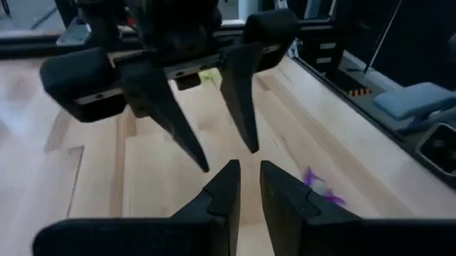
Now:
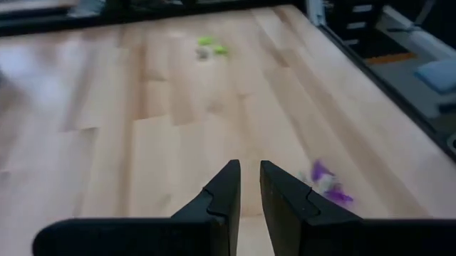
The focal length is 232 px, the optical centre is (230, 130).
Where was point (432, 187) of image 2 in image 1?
[411, 188]
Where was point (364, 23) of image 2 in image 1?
[330, 58]
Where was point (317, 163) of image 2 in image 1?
[308, 170]
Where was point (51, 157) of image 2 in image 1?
[33, 176]
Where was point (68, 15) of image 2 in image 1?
[56, 43]
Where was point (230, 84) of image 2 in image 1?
[218, 105]
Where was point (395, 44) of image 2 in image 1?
[355, 81]
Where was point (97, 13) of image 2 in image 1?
[83, 43]
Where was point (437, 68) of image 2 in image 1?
[393, 97]
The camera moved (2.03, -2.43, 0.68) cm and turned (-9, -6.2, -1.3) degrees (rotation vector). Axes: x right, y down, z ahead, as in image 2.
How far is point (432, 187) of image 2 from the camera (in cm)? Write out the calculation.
Match in image 1: (411, 188)
Lens distortion: small
Corrected for the turn = (411, 188) rotated by (9, 6.2, 1.3) degrees = (448, 159)
Disparity in y = 159 − 187 = -28 px
Pixels from centre = 159 − 130 = 29 px
Depth = (focal length × move down − pixels from centre × move ahead) ÷ disparity = (232 × (-2.43) − 29 × 0.68) ÷ (-28) = (-563.76 − 19.72) ÷ (-28) = -583.48 ÷ (-28) = 20.8 cm
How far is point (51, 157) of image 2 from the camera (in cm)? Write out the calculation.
Match in image 1: (33, 176)
Lens distortion: small
Corrected for the turn = (33, 176) rotated by (9, 6.2, 1.3) degrees = (75, 133)
Disparity in x = 75 − 51 = 24 px
Pixels from centre = 75 − 230 = -155 px
Depth = (focal length × move right − pixels from centre × move ahead) ÷ disparity = (232 × 2.03 − (-155) × 0.68) ÷ 24 = (470.96 − (-105.4)) ÷ 24 = 576.36 ÷ 24 = 24.0 cm
